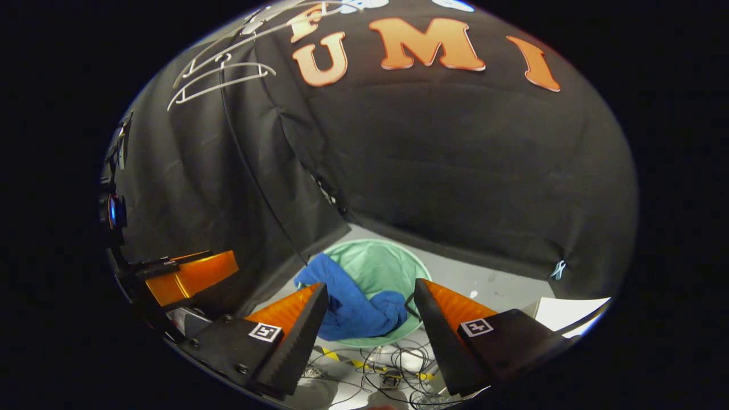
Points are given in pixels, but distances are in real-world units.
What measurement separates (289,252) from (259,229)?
25.7 cm

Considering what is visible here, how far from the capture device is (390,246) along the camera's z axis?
53.6 centimetres

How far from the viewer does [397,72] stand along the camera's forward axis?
0.474 metres

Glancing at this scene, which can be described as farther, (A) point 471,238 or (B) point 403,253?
(A) point 471,238

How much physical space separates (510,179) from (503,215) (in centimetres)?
18.7

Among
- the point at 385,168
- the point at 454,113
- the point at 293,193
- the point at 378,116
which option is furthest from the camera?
the point at 293,193

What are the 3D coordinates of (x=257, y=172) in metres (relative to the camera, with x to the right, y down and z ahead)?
(-0.583, -0.222, 0.840)

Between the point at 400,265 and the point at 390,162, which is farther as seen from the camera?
the point at 390,162

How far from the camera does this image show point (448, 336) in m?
0.065

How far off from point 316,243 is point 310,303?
1.052 m

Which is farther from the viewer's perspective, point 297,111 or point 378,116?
point 297,111

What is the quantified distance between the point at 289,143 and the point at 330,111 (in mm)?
344

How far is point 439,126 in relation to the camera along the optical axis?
1.822 ft

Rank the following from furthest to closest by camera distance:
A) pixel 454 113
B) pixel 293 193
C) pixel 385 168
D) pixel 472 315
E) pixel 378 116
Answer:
pixel 293 193 → pixel 385 168 → pixel 378 116 → pixel 454 113 → pixel 472 315

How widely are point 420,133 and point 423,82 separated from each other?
229 mm

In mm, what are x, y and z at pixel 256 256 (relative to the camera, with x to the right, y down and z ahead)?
(-649, 319, 906)

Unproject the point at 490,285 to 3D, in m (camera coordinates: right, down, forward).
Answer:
(0.605, 0.423, 0.664)

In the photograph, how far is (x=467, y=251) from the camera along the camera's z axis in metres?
0.830

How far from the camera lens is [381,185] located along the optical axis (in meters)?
0.885

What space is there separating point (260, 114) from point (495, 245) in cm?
145.8

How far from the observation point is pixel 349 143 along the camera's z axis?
0.819 meters

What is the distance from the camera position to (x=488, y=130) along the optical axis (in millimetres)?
465

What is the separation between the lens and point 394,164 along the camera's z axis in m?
0.767
